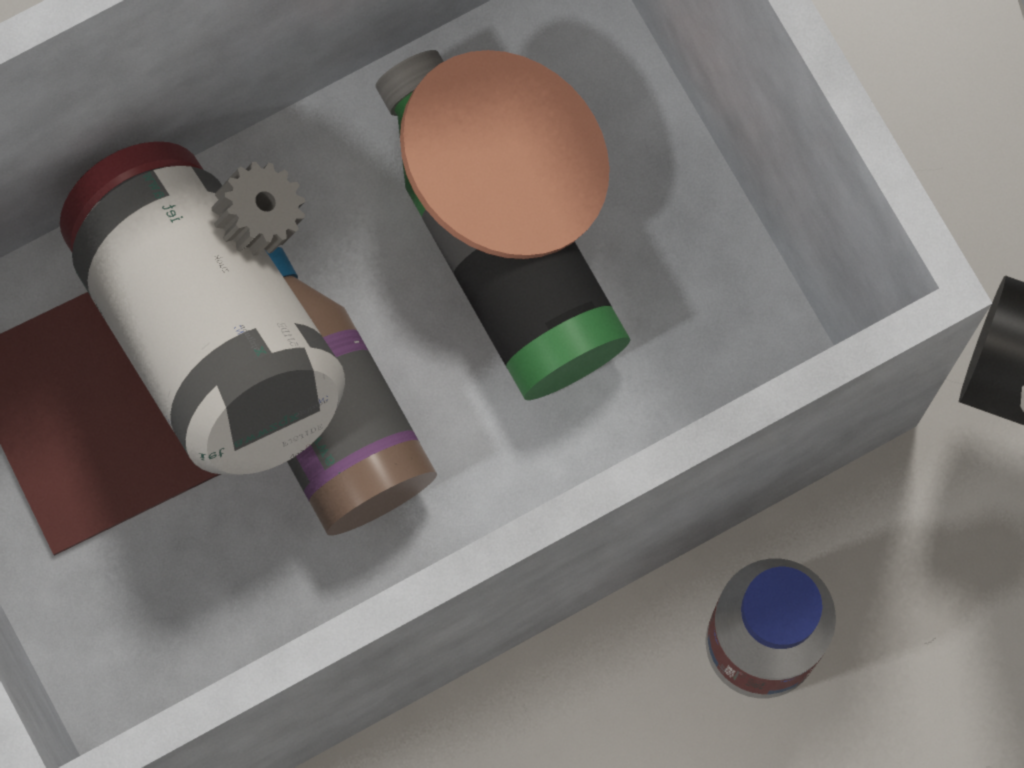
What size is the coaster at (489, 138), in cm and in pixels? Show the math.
Physical size ≈ 9.0 cm
Edges: (430, 71), (578, 237)
Size in the image = √((578 - 430)² + (237 - 71)²) = 222 px
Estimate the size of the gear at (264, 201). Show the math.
Physical size ≈ 3.4 cm
Edges: (225, 241), (286, 180)
Size in the image = √((286 - 225)² + (241 - 180)²) = 86 px
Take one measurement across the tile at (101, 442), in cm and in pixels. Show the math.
Physical size ≈ 9.3 cm
Edges: (39, 315), (136, 514)
Size in the image = √((136 - 39)² + (514 - 315)²) = 221 px
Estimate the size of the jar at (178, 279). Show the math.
Physical size ≈ 14.2 cm
Edges: (100, 161), (294, 455)
Size in the image = √((294 - 100)² + (455 - 161)²) = 352 px
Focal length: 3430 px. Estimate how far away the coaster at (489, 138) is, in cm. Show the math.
Distance = focal length · physical size / size in the image = 3430 · 9.0 / 222 = 139.1 cm
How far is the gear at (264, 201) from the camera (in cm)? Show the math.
Distance = focal length · physical size / size in the image = 3430 · 3.4 / 86 = 135.6 cm
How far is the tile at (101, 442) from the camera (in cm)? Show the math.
Distance = focal length · physical size / size in the image = 3430 · 9.3 / 221 = 144.3 cm
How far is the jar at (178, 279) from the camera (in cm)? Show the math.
Distance = focal length · physical size / size in the image = 3430 · 14.2 / 352 = 138.4 cm
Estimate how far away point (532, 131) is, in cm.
139.7
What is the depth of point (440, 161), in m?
1.37
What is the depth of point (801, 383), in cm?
120.0
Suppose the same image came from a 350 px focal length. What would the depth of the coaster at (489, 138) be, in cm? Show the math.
Distance = focal length · physical size / size in the image = 350 · 9.0 / 222 = 14.2 cm
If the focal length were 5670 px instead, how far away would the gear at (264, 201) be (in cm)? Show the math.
Distance = focal length · physical size / size in the image = 5670 · 3.4 / 86 = 224.2 cm
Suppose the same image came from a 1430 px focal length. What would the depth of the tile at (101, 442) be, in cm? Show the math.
Distance = focal length · physical size / size in the image = 1430 · 9.3 / 221 = 60.2 cm
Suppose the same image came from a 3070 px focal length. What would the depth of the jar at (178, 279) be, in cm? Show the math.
Distance = focal length · physical size / size in the image = 3070 · 14.2 / 352 = 123.8 cm
